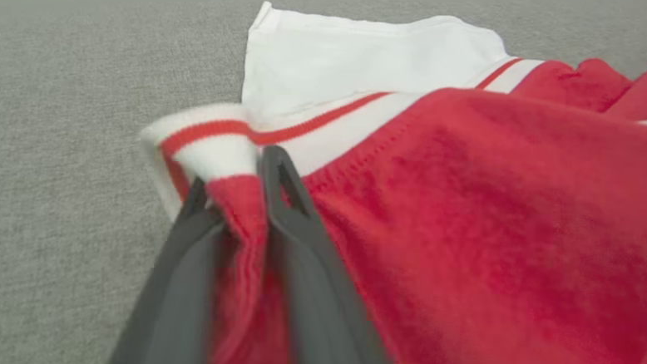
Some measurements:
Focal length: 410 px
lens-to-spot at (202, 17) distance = 23 centimeters
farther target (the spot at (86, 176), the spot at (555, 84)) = the spot at (555, 84)
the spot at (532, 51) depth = 23 centimeters
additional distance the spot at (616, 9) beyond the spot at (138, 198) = 16 centimeters
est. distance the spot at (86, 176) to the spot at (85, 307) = 5 centimeters
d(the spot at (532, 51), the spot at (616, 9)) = 12 centimeters
